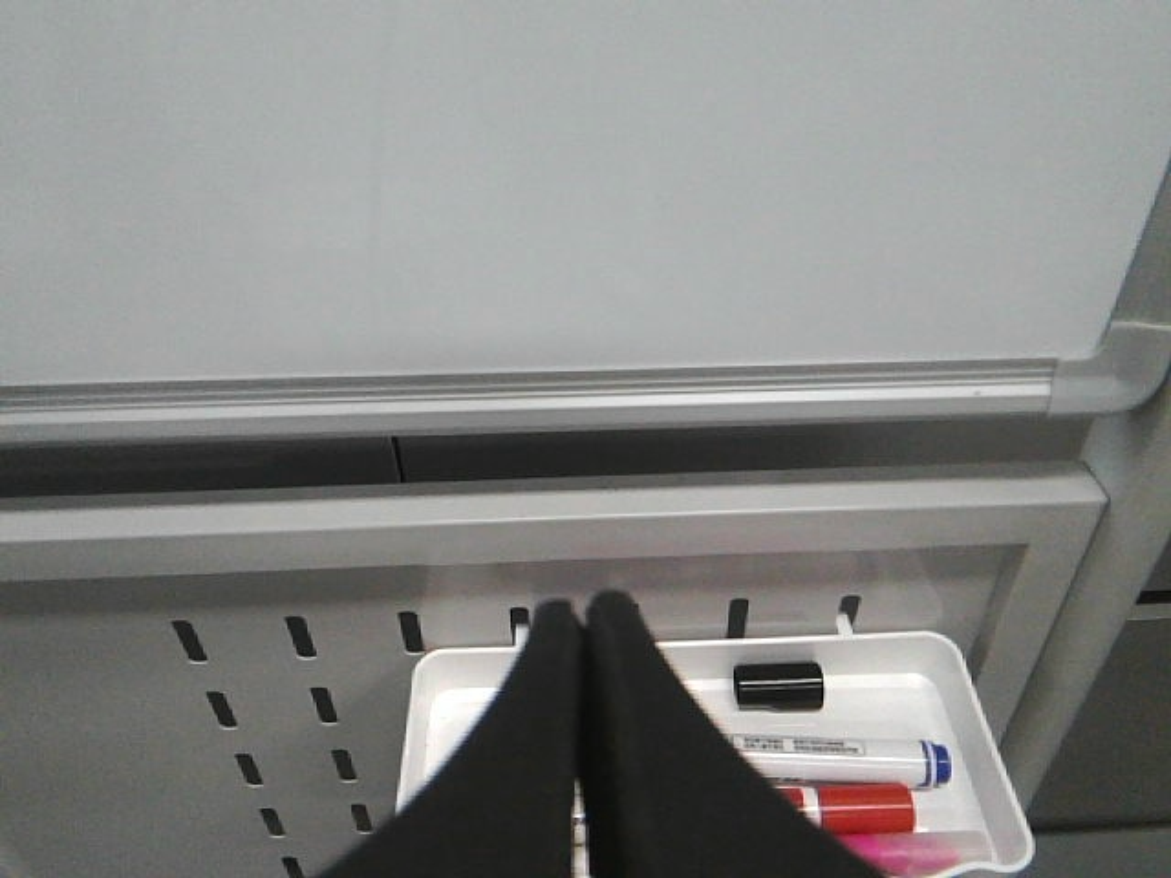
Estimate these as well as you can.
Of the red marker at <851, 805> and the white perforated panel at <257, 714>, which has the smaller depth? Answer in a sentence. Of the red marker at <851, 805> and the white perforated panel at <257, 714>, the lower depth value goes to the red marker.
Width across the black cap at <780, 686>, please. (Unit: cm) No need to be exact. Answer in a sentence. The black cap at <780, 686> is roughly 2 cm across.
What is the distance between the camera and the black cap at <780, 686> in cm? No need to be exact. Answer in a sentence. Measured from the camera, the black cap at <780, 686> is 33 cm away.
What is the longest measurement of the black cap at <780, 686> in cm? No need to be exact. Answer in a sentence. Tip to tip, the black cap at <780, 686> measures about 3 cm.
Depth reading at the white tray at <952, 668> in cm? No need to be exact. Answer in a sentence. The camera sees the white tray at <952, 668> at a depth of 32 cm.
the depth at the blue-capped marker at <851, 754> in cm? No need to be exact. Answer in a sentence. The distance from the camera to the blue-capped marker at <851, 754> is 31 cm.
